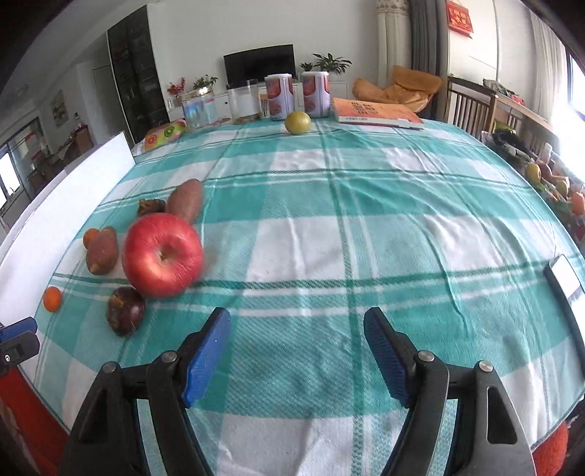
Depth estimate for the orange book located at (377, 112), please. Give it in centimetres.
43.0 centimeters
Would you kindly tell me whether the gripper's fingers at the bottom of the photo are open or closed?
They are open.
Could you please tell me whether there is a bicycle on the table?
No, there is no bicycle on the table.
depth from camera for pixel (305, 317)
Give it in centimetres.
14.9 centimeters
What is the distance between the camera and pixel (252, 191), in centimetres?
26.3 centimeters
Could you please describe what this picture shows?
A robot gripper reaches over a table with a teal and white checked cloth, with several round fruit-like items on the left and a few containers and an orange book or box at the far end.
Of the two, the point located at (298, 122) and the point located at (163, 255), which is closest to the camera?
the point located at (163, 255)
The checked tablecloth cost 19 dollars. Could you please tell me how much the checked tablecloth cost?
The checked tablecloth cost 19 dollars.
